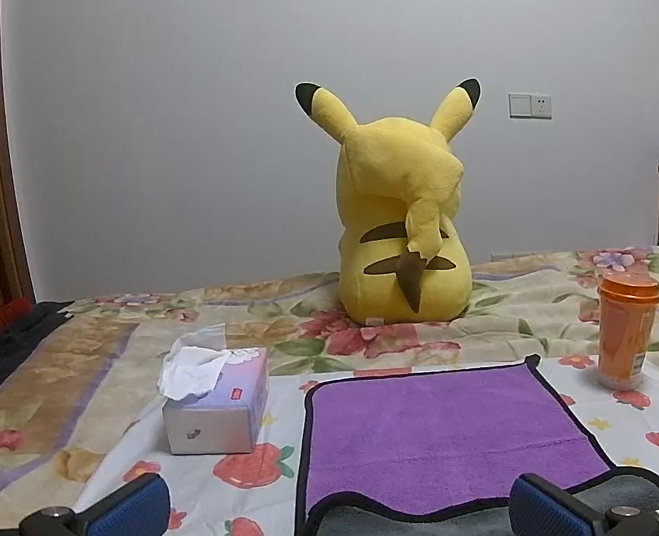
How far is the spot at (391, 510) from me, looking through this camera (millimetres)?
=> ~369 mm
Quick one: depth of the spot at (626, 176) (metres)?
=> ~1.853 m
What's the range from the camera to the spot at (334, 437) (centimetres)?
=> ~51.4 cm
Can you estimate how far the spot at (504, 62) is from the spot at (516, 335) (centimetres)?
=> ~135.0 cm
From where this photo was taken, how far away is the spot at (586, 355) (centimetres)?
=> ~70.4 cm
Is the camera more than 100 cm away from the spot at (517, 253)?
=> yep
